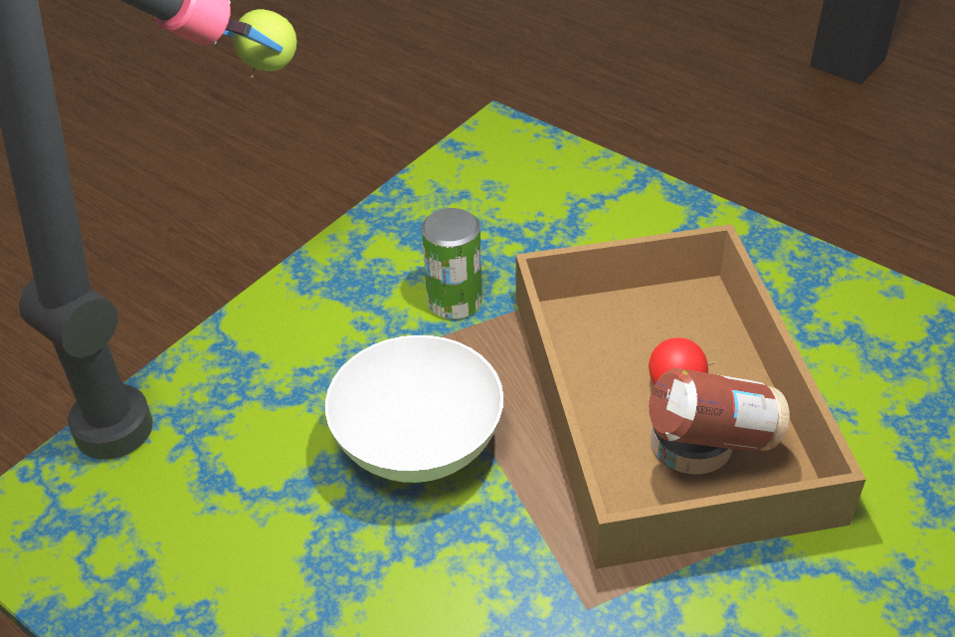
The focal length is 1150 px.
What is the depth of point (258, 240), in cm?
258.1
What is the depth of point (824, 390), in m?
1.267
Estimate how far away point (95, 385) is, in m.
1.166
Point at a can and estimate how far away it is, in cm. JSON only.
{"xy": [453, 263], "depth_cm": 129.2}
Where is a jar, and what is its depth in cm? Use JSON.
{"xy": [717, 411], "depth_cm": 108.8}
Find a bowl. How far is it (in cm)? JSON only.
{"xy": [414, 407], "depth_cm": 125.7}
